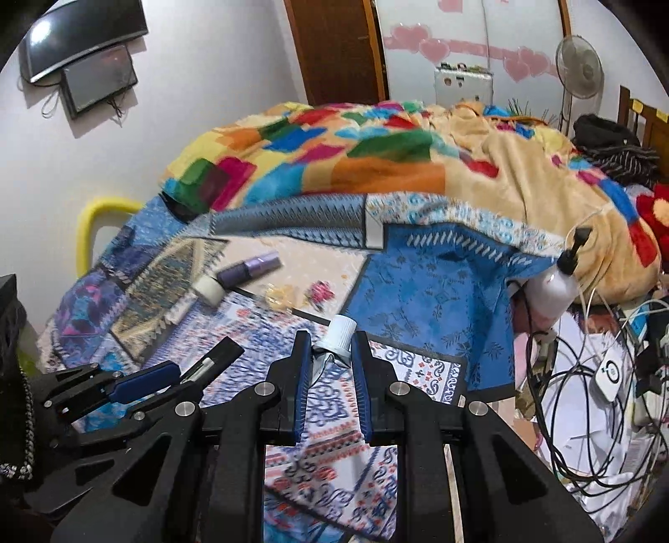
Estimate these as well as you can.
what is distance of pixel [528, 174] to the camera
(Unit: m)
Looks like 0.335 m.
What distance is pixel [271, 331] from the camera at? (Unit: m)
Somewhere near 0.265 m.
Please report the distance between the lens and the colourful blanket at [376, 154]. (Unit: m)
The camera is 0.392 m from the colourful blanket at [376, 154].
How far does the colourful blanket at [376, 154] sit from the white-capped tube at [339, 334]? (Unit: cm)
Approximately 36.5 cm.
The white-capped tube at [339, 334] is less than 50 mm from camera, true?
no
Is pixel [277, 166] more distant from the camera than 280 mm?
yes
